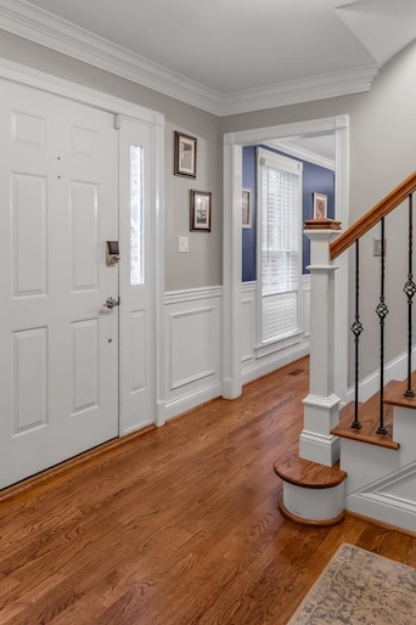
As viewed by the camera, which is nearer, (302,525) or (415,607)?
(415,607)

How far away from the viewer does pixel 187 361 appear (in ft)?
12.7

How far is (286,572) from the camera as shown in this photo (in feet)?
6.95

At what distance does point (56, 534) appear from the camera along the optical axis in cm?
233

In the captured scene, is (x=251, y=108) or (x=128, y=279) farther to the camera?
(x=251, y=108)

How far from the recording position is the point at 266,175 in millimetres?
4858

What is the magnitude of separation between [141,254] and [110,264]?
339 mm

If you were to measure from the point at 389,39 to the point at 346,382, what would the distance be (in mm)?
2342

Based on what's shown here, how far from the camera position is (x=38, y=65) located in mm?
2499

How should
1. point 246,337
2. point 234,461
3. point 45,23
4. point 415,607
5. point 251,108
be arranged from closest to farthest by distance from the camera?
point 415,607 → point 45,23 → point 234,461 → point 251,108 → point 246,337

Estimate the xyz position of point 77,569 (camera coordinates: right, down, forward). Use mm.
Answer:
(-531, 1013, 2104)

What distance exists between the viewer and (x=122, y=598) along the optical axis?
1951 millimetres

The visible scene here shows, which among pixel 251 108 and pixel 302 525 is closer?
pixel 302 525

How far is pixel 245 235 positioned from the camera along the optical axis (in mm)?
4566

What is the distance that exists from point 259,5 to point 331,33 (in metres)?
0.57

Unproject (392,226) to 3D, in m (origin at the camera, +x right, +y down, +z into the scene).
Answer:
(1.24, -0.60, 3.33)

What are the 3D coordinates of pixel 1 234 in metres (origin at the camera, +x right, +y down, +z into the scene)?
(-1.05, -0.41, 2.43)

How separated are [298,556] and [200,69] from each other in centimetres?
294

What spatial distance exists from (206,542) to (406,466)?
0.97 m

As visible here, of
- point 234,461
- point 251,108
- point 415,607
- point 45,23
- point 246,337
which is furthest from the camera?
point 246,337

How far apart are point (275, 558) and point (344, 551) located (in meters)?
0.31

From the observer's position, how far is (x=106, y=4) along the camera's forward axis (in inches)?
91.3

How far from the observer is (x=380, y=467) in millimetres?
2472
